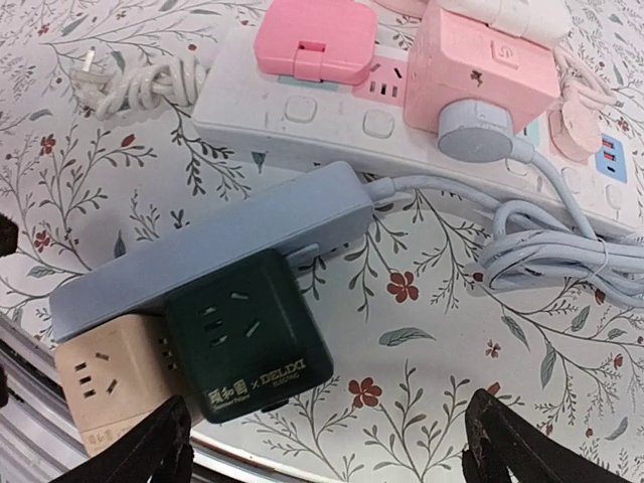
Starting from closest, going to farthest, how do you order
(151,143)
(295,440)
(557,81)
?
(557,81), (295,440), (151,143)

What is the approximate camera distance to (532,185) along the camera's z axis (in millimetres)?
169

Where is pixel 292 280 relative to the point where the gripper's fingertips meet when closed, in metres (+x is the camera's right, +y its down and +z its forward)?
(-0.013, -0.037, 0.041)

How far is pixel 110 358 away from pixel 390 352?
142 millimetres

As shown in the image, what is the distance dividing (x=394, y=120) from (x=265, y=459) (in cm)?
20.2

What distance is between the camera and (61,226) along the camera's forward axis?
0.619ft

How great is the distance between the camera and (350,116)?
0.566ft

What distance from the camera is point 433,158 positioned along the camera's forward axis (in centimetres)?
16.9

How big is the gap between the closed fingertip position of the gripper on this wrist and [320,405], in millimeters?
90

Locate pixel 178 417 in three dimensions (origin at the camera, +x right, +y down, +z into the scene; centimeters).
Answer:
(-4.3, 5.2, 8.6)

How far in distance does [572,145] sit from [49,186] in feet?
1.150

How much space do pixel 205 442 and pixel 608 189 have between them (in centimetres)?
30.0

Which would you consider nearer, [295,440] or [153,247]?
[153,247]

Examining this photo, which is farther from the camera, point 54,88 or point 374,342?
point 54,88

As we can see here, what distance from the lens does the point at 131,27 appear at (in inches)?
8.68

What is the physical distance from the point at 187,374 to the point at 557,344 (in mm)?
216

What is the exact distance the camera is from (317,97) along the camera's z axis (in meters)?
0.174

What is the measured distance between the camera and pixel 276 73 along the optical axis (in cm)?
17.3

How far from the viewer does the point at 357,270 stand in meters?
0.189

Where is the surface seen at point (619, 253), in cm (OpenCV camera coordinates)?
(17.7, 0.8, 15.2)

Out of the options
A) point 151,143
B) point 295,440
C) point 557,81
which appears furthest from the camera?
point 151,143

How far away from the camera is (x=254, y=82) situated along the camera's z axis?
17.5 cm

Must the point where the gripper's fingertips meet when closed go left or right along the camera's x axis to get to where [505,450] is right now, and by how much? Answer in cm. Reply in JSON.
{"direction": "right", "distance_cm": 4.5}

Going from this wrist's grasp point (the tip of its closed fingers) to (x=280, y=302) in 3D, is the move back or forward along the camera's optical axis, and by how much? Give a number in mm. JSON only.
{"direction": "forward", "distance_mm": 33}

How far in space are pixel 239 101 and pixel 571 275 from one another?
0.708ft

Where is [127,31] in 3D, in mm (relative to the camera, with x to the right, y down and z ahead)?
(-165, -176, 220)

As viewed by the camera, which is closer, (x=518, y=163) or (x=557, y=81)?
(x=557, y=81)
